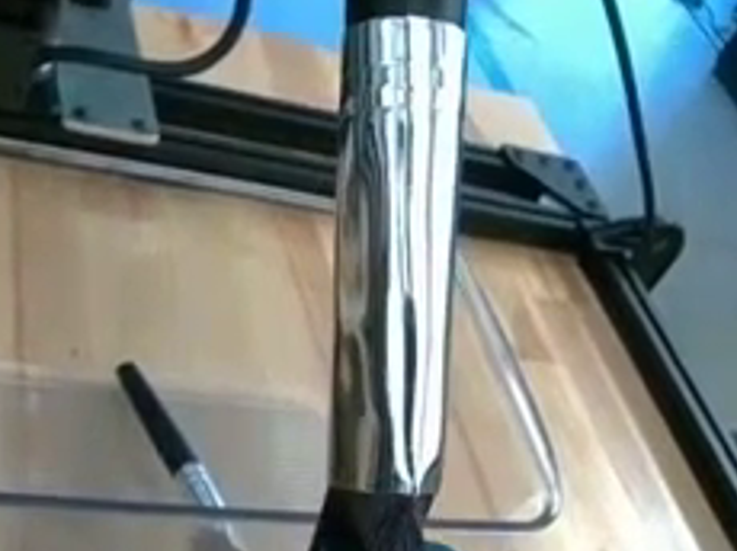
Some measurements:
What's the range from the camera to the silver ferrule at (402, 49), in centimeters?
10.5 cm.

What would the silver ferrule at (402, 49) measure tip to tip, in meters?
0.048 m.

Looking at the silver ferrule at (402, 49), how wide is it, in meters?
0.012 m.

